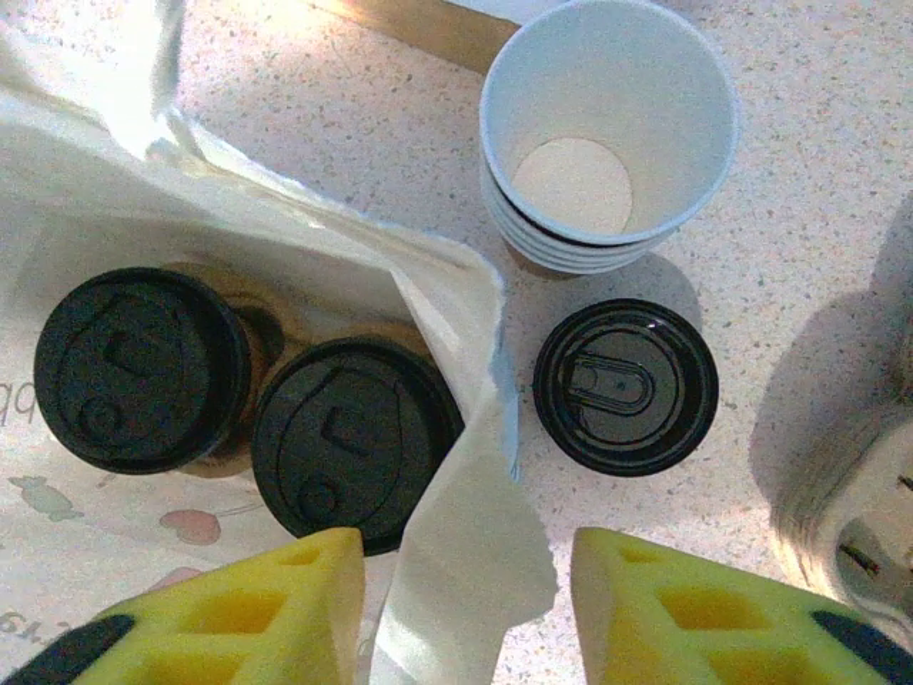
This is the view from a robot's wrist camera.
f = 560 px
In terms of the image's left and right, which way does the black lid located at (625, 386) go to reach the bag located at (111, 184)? Left
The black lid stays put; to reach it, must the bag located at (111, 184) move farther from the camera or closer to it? Farther
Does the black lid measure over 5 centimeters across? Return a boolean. True
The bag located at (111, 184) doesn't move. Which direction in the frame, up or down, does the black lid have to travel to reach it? Up
